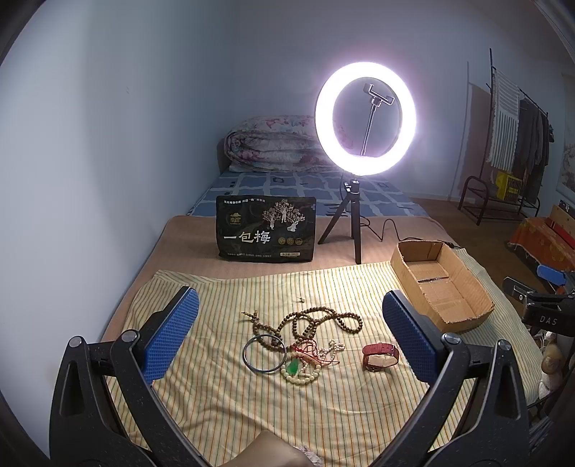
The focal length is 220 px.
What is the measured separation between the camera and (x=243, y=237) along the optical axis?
0.520 metres

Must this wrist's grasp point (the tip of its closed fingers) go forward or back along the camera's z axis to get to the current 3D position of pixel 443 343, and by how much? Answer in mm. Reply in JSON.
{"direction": "back", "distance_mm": 72}

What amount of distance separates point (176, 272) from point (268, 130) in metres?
0.934

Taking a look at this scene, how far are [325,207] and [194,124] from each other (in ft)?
2.123

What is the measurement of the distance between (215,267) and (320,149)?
0.966 meters

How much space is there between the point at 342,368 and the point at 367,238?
41.9 cm

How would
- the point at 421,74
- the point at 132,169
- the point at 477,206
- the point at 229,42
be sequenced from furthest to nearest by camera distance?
the point at 477,206 → the point at 421,74 → the point at 229,42 → the point at 132,169

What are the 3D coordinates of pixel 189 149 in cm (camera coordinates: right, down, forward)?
(-39.2, -30.9, 78.3)

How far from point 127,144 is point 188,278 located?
1.151 feet

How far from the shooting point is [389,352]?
0.262 metres

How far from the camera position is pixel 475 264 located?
1.610ft

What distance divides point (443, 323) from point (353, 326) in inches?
6.56

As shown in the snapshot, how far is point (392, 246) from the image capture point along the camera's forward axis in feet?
1.963

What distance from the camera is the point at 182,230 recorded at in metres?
0.620

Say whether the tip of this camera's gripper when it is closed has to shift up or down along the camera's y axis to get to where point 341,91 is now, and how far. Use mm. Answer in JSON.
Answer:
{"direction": "up", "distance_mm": 301}

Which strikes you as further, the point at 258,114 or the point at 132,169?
the point at 258,114

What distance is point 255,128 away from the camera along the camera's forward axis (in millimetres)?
1127

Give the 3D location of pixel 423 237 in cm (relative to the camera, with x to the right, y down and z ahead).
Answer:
(45.6, 3.5, 64.5)

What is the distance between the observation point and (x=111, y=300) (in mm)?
341

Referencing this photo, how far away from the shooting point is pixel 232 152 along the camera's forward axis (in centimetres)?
116.6

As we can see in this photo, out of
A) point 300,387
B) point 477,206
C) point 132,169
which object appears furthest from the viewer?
point 477,206

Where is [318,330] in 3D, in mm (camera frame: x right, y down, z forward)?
(54, 183, 359)

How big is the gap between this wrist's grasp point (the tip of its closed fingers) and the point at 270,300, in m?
0.312

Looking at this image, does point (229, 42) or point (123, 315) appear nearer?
point (123, 315)

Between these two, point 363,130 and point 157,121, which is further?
point 363,130

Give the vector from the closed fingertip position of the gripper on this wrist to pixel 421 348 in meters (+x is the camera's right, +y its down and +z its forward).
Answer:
(0.051, 0.012, -0.067)

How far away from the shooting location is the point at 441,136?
5.222 feet
